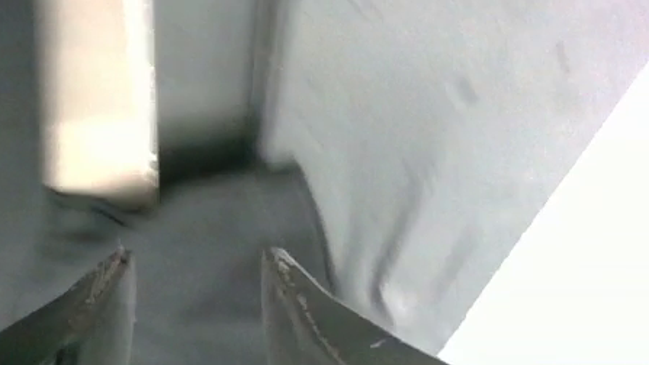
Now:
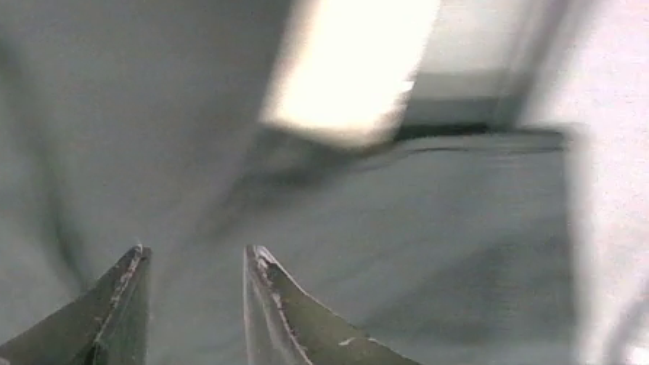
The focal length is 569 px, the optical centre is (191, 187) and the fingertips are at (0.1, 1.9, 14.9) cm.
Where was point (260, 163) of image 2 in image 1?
[57, 223]
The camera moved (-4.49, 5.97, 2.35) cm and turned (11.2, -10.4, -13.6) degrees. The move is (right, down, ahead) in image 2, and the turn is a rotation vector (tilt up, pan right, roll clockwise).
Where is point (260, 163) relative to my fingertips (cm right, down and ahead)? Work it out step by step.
Same point in image 1: (57, 223)
Lens distortion: small
Without the rotation = (57, 223) rotated by (-11.2, 10.4, 13.6) degrees = (142, 313)
Shift in y = 313 - 163 = 150 px
Pixels from centre = 313 - 187 = 126 px
Depth = (focal length * move down - pixels from centre * move ahead) / shift = (569 * 5.97 - 126 * 2.35) / 150 = (3396.93 - 296.1) / 150 = 3100.83 / 150 = 20.7 cm
Right of the camera = (x - centre x) * depth / focal length = (260 - 191) * 20.7 / 569 = 2.5 cm
Down from the camera = (y - centre y) * depth / focal length = (163 - 187) * 20.7 / 569 = -0.9 cm
Offset = (right, down, depth) - fingertips = (2.5, -0.9, 20.7) - (0.1, 1.9, 14.9) = (2.4, -2.8, 5.8) cm
If I closed now, would that point be between the fingertips? no
